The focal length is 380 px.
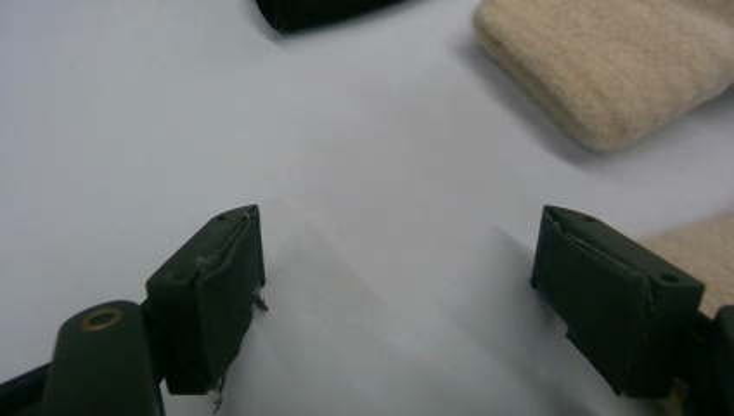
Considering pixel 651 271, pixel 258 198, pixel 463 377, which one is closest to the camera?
pixel 651 271

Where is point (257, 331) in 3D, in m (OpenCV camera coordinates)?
(-0.029, 0.033, 0.099)

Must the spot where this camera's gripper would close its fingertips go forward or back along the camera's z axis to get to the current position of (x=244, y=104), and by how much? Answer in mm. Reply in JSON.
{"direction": "forward", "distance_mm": 26}

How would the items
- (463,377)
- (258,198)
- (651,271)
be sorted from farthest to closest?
(258,198) → (463,377) → (651,271)

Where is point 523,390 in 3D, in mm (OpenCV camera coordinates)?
(39, 45, 92)

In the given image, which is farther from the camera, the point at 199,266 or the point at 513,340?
the point at 513,340

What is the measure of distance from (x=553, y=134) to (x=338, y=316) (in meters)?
0.10

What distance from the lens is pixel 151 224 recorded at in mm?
115

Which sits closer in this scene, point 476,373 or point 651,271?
point 651,271

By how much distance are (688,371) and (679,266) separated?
0.05 meters

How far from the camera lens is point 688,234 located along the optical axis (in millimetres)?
111

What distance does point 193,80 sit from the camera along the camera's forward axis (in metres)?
0.14

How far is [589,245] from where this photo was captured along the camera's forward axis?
0.07 meters

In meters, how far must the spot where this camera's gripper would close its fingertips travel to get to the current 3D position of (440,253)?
0.01

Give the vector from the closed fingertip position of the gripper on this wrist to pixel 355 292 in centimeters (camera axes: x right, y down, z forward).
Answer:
(-1.2, 1.7, -0.9)

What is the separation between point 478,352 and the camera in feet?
0.32

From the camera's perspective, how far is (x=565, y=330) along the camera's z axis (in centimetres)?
9.8

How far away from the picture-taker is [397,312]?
3.98 inches

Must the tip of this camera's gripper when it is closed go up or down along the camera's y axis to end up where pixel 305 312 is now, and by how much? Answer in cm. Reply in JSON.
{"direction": "down", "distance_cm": 2.2}

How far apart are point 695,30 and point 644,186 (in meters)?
0.05

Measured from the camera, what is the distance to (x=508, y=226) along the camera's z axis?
0.11 m

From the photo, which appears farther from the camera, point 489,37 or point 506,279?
point 489,37

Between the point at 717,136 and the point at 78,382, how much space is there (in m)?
0.18

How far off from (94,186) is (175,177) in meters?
0.03

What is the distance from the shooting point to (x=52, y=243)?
0.366ft

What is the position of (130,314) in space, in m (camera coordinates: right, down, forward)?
(-0.038, 0.017, 0.061)

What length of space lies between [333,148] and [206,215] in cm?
4.6
